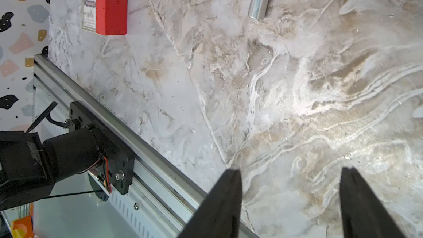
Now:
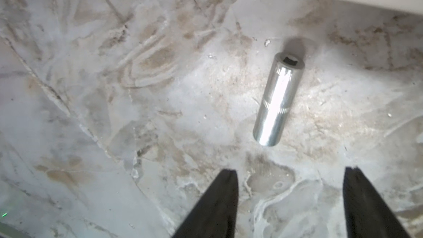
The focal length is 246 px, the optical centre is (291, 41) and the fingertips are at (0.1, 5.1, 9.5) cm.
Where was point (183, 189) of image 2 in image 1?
[212, 73]
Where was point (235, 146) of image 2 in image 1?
[242, 35]
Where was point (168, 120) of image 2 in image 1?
[209, 23]
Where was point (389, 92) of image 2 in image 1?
out of view
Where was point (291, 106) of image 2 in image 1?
out of view
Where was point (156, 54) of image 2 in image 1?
out of view
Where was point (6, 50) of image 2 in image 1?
out of view
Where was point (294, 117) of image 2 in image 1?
[272, 8]
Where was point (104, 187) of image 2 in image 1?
[172, 79]
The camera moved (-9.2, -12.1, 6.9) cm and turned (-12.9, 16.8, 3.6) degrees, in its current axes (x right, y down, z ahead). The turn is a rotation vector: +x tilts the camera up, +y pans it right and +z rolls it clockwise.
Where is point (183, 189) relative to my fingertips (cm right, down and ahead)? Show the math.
In image 1: (212, 73)
Lens distortion: small
Corrected for the turn = (212, 73) rotated by (12.9, -16.8, -3.6) degrees = (123, 26)
Disparity in y = 26 - 189 = -163 px
Pixels from centre = 26 - 41 = -15 px
Depth = (focal length · move down - pixels from centre · move ahead) / disparity = (246 · (-12.1) - (-15) · 6.9) / (-163) = (-2976.6 - (-103.5)) / (-163) = -2873.1 / (-163) = 17.6 cm
Right of the camera ≈ -7.8 cm
Down from the camera ≈ 9.9 cm
Offset = (right, down, depth) - fingertips = (-7.8, 9.9, 17.6) - (0.1, 5.1, 9.5) = (-7.9, 4.8, 8.1) cm
Between the fingers? no
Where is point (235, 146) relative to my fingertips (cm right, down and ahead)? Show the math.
In image 1: (242, 35)
Lens distortion: small
Corrected for the turn = (242, 35) rotated by (12.9, -16.8, -3.6) degrees = (154, -20)
Disparity in y = -20 - 146 = -166 px
Pixels from centre = -20 - 41 = -61 px
Depth = (focal length · move down - pixels from centre · move ahead) / disparity = (246 · (-12.1) - (-61) · 6.9) / (-166) = (-2976.6 - (-420.9)) / (-166) = -2555.7 / (-166) = 15.4 cm
Right of the camera ≈ -3.5 cm
Down from the camera ≈ 6.2 cm
Offset = (right, down, depth) - fingertips = (-3.5, 6.2, 15.4) - (0.1, 5.1, 9.5) = (-3.6, 1.1, 5.9) cm
Between the fingers? no
